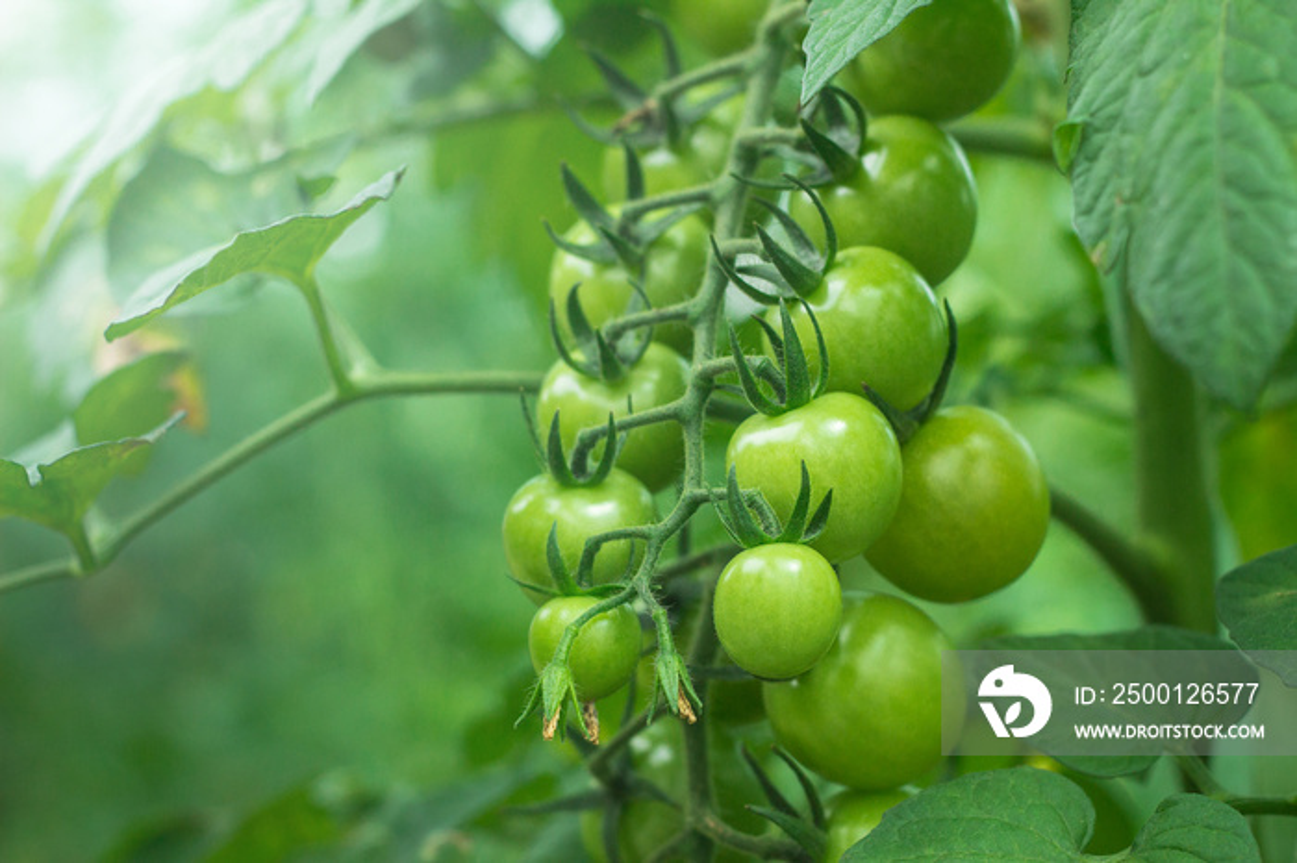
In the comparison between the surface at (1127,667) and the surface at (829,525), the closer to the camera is the surface at (829,525).
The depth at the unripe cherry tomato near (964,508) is twenty-two centimetres.
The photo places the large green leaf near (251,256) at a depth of twenty-four centimetres.
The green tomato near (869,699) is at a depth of twenty-one centimetres.
